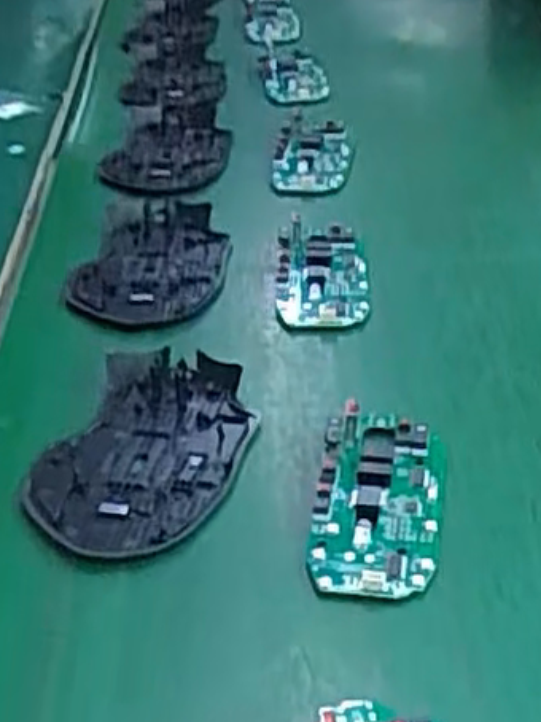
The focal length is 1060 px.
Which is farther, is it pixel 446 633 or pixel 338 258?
pixel 338 258

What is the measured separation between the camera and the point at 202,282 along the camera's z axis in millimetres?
505

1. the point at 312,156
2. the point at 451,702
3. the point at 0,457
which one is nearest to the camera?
the point at 451,702

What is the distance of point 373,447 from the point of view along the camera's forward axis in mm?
404

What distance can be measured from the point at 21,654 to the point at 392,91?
18.22 inches

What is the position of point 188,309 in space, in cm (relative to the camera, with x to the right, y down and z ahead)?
(-3.8, -2.4, 48.8)

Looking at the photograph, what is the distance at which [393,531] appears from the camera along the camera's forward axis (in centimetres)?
36.8

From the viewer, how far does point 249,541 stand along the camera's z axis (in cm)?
37.0

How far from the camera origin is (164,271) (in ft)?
1.673

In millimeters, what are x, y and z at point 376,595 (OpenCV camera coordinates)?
(35, 78, 347)

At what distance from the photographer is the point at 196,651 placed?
0.334 meters

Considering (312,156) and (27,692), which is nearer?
(27,692)

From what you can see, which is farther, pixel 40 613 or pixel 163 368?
pixel 163 368

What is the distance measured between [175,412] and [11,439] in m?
0.065

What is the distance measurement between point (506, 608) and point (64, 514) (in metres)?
0.158

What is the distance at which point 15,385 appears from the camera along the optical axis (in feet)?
1.458

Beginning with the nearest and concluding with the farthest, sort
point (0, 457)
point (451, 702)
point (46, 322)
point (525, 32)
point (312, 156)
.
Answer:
point (451, 702), point (0, 457), point (46, 322), point (312, 156), point (525, 32)

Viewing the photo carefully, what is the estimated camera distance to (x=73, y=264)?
51.5 cm

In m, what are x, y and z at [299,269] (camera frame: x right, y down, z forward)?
(0.014, -0.044, 0.507)

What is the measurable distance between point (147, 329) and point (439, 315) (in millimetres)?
133

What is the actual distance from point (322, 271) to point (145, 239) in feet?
0.305

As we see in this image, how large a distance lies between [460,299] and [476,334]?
0.030 metres

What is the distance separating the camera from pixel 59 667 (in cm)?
33.4
